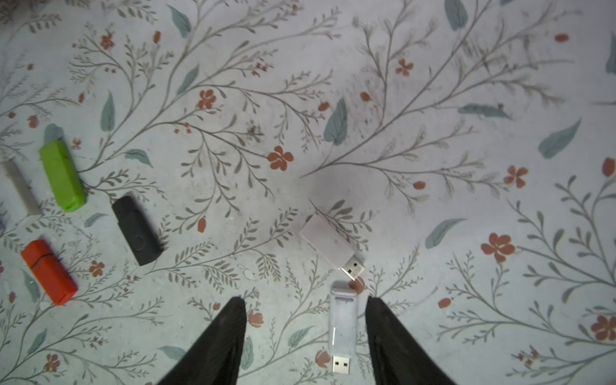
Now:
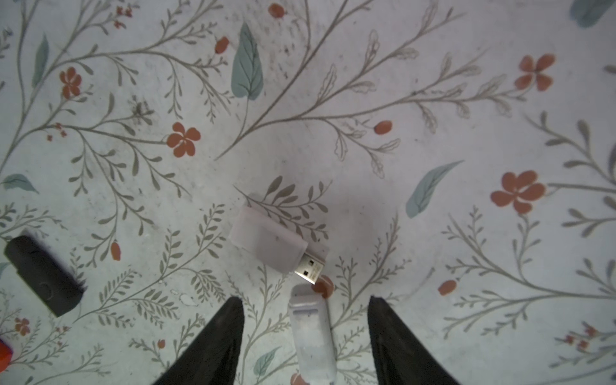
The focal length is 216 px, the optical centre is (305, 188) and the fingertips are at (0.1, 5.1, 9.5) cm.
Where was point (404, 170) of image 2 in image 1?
[428, 216]
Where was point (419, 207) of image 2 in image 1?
[434, 243]
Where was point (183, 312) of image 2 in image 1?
[243, 284]
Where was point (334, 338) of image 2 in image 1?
[358, 326]
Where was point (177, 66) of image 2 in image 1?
[289, 110]
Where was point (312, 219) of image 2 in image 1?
[359, 234]
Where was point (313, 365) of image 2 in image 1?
[341, 342]
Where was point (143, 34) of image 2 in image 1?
[271, 84]
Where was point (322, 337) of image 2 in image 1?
[351, 321]
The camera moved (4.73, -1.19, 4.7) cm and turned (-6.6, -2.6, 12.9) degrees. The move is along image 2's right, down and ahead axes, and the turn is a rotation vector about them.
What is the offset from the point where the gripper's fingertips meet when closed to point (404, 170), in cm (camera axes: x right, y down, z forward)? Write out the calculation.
In image 1: (428, 216)
Lens distortion: small
With the camera's turn undone = (428, 216) rotated by (6.6, 2.6, -12.9) degrees = (442, 162)
Parallax in x = 442 − 404 = 38 px
Pixels from centre = 442 − 305 = 137 px
Depth = (focal length × move right − pixels from centre × move ahead) / parallax = (216 × 4.73 − 137 × 4.7) / 38 = (1021.68 − 643.9) / 38 = 377.78 / 38 = 9.9 cm
Right of the camera = (x − centre x) × depth / focal length = (404 − 305) × 9.9 / 216 = 4.5 cm
Down from the camera = (y − centre y) × depth / focal length = (170 − 188) × 9.9 / 216 = -0.8 cm
From the fingertips = (right, down, depth) − fingertips = (4.5, -0.8, 9.9) − (0.1, 5.1, 9.5) = (4.4, -5.9, 0.4) cm
Would closing now pinch that exact spot? no
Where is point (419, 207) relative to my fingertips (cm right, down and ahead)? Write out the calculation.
In image 1: (434, 243)
Lens distortion: small
With the camera's turn undone = (434, 243) rotated by (6.6, 2.6, -12.9) degrees = (452, 187)
Parallax in x = 452 − 419 = 33 px
Pixels from centre = 452 − 305 = 147 px
Depth = (focal length × move right − pixels from centre × move ahead) / parallax = (216 × 4.73 − 147 × 4.7) / 33 = (1021.68 − 690.9) / 33 = 330.78 / 33 = 10.0 cm
Right of the camera = (x − centre x) × depth / focal length = (419 − 305) × 10.0 / 216 = 5.3 cm
Down from the camera = (y − centre y) × depth / focal length = (207 − 188) × 10.0 / 216 = 0.9 cm
From the fingertips = (right, down, depth) − fingertips = (5.3, 0.9, 10.0) − (0.1, 5.1, 9.5) = (5.2, -4.2, 0.5) cm
Would closing now pinch that exact spot? no
